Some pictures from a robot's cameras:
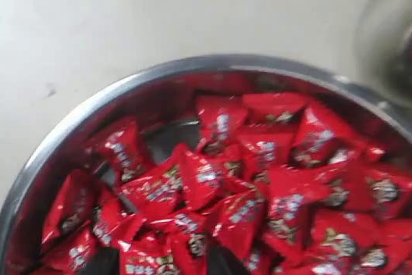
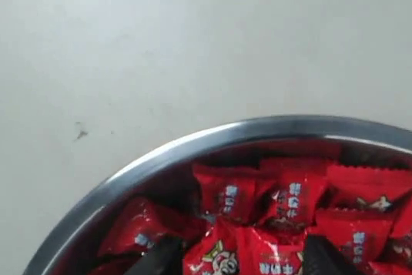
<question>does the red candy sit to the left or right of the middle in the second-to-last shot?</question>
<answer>left</answer>
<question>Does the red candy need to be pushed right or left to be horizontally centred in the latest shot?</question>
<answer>left</answer>
